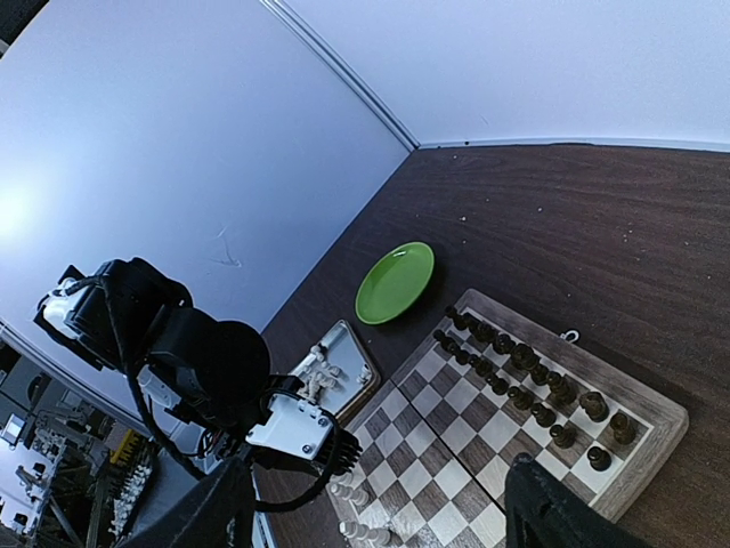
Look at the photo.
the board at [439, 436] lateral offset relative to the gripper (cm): right: 6.3
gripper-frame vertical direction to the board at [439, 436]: down
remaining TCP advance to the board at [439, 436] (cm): 19.0
